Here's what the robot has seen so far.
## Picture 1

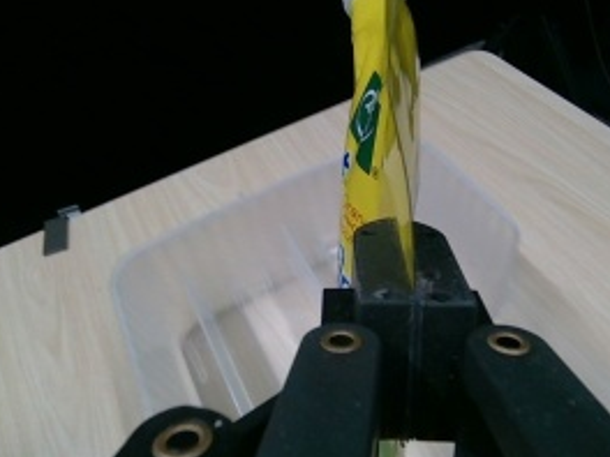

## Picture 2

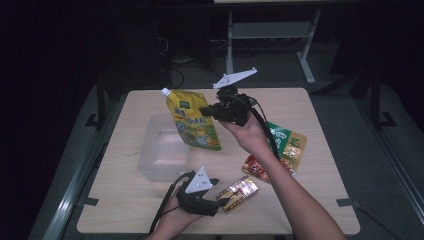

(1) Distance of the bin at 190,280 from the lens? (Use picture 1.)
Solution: The bin at 190,280 has a depth from the camera of 0.367 meters.
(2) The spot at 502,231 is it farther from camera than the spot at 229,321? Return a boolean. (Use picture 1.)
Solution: False
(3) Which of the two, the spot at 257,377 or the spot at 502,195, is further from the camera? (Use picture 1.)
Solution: Comparing the spot at 502,195 and the spot at 257,377, the more distant object is the spot at 502,195.
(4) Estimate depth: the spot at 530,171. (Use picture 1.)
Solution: The z-distance from the camera to the spot at 530,171 is 0.454 meters.
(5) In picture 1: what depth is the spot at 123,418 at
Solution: The spot at 123,418 is at a depth of 0.359 meters.
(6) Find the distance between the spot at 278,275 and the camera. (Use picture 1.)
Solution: Judging by eye, the spot at 278,275 is 0.409 meters from the camera.
